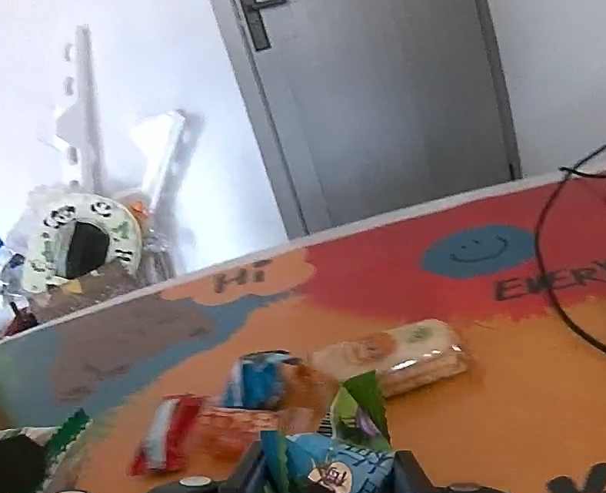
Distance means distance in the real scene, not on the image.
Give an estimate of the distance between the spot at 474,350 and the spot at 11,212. About 7 ft, straight-line.
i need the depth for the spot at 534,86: That's 5 ft.
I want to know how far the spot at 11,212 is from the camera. The camera is 6 ft from the spot at 11,212.
